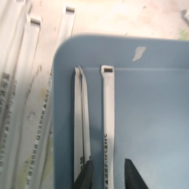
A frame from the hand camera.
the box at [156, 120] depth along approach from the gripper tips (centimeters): 4
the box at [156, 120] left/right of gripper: right
